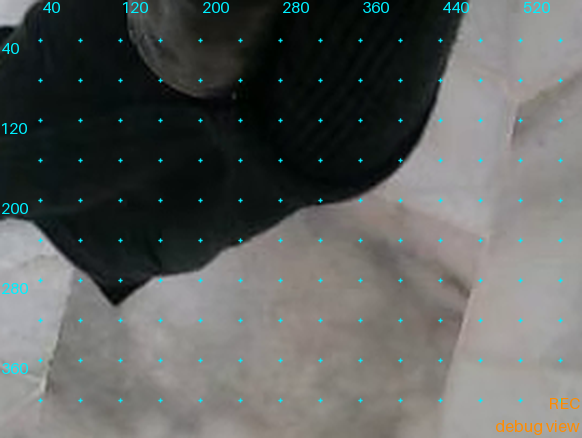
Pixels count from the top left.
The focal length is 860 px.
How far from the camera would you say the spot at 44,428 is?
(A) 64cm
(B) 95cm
A
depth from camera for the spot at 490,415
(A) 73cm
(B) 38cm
A
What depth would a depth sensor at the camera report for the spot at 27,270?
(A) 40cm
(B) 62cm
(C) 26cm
B
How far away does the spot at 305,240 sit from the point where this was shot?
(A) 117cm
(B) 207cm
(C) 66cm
C
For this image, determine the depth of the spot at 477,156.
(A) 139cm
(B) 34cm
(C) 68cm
C
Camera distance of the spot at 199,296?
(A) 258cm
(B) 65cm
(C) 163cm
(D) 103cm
B
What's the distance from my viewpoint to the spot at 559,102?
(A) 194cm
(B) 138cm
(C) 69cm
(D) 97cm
C
